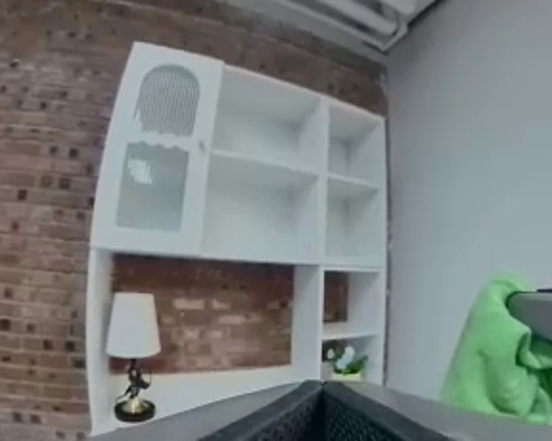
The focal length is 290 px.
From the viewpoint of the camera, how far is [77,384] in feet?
2.968

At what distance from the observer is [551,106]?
2.593 ft

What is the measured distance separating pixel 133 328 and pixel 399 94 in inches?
69.01

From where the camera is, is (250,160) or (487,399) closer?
(487,399)

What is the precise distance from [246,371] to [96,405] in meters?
0.593

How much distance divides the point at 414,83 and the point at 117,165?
5.022ft

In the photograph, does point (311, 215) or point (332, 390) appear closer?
point (332, 390)

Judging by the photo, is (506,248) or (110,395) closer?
(110,395)

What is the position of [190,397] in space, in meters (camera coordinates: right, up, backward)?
(-0.315, -0.617, -0.912)

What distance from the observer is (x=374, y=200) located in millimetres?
1173

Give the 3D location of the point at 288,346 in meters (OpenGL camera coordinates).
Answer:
(0.048, -0.560, -1.221)

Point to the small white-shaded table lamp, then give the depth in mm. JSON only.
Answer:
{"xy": [135, 338], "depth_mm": 769}

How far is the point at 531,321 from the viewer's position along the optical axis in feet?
0.482

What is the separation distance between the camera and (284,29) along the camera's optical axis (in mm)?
1458

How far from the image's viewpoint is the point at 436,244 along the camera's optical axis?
1.257m

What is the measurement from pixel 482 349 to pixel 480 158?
4.040 ft

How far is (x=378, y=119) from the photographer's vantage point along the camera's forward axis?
1.192 metres

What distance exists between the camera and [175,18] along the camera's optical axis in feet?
4.078
